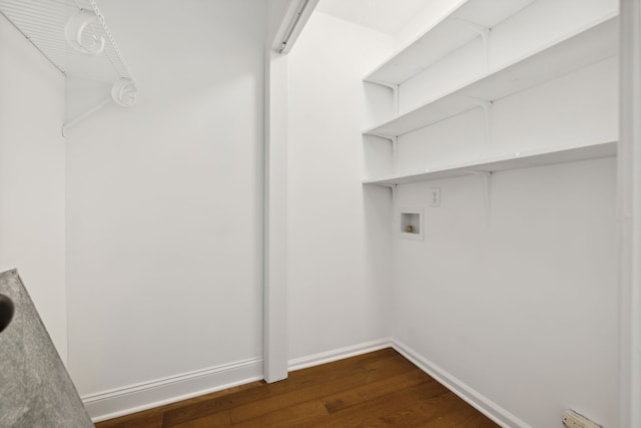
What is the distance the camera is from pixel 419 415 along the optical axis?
1.50 metres

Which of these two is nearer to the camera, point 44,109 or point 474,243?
point 44,109

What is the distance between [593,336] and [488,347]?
1.67 feet

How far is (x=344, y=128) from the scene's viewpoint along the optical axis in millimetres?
2123

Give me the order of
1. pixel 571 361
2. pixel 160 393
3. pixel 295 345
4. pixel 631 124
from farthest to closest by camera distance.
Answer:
pixel 295 345
pixel 160 393
pixel 571 361
pixel 631 124

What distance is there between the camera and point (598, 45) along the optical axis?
1006 mm

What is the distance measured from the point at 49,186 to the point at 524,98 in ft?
7.71

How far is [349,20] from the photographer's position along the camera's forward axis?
2137mm

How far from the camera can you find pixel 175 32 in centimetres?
162

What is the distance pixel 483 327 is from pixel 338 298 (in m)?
0.97

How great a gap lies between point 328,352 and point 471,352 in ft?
3.19

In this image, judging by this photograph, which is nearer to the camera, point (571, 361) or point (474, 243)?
point (571, 361)

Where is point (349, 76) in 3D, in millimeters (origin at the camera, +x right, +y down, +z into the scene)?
(225, -1081, 2141)

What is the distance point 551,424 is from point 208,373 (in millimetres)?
1826

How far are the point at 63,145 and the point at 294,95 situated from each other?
1.36 meters

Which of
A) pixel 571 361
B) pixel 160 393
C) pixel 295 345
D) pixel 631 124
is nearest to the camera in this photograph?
pixel 631 124

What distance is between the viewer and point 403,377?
184 centimetres

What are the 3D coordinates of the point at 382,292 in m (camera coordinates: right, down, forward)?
(0.52, 0.65, 2.28)

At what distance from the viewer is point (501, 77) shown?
4.13 ft

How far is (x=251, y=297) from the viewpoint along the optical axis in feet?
6.01

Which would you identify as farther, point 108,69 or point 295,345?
point 295,345

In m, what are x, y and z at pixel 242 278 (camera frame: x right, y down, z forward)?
(-0.52, 0.43, 1.81)

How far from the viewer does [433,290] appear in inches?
75.6
